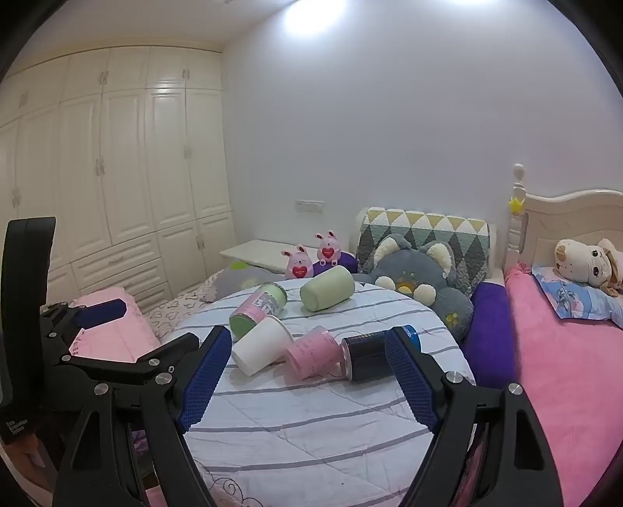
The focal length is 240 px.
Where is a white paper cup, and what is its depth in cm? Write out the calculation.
Position in the image: (264, 344)
Opposite edges: (248, 331), (274, 361)
Span in the image = √((274 − 248)² + (361 − 331)²) = 40 px
Physical span ≈ 5.9 cm
Depth = focal length × physical span ÷ span in the image = 240 × 5.9 ÷ 40 = 35.4 cm
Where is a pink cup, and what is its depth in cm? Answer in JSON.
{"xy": [314, 351], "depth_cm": 31.7}
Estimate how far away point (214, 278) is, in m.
1.665
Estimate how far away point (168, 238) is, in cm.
174.1
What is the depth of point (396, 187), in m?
1.185
